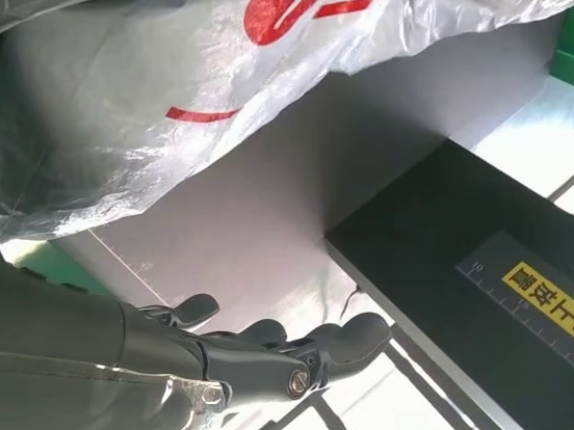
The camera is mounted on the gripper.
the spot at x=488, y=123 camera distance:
45.9 cm
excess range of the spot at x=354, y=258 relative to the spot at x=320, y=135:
6.8 cm
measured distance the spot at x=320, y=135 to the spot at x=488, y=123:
23.1 cm
